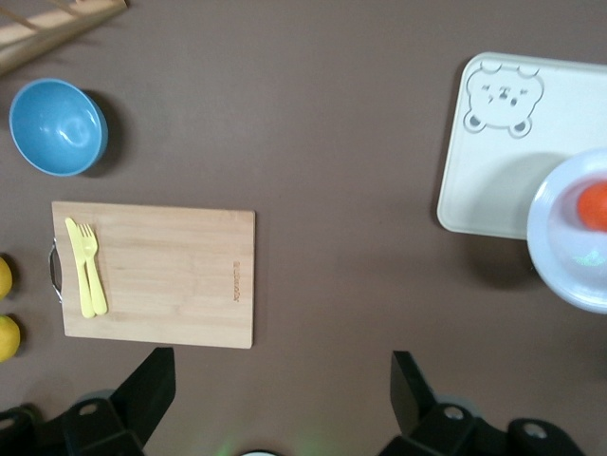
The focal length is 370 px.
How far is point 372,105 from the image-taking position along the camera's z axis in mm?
557

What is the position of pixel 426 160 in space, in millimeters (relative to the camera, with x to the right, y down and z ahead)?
(187, -112, 572)

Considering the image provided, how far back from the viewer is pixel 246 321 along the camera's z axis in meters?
0.627

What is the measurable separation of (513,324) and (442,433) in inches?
24.64

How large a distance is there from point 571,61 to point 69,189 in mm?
800

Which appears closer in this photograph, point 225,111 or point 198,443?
point 225,111

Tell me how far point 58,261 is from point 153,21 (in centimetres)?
42.0

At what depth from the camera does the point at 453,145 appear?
0.565 m

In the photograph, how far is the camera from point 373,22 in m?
0.532

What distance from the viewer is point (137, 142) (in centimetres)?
57.8

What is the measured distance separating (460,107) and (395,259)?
255mm

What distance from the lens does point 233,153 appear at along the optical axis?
22.74 inches

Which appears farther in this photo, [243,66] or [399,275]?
[399,275]

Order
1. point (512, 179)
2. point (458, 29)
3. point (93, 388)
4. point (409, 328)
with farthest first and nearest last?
point (93, 388)
point (409, 328)
point (512, 179)
point (458, 29)

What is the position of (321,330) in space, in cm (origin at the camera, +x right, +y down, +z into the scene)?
(2.5, 17.0, 63.8)

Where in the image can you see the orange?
(596, 204)

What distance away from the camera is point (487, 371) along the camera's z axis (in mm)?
644

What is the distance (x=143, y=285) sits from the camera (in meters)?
0.617

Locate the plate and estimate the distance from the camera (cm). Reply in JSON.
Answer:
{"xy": [569, 228], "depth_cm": 57.7}
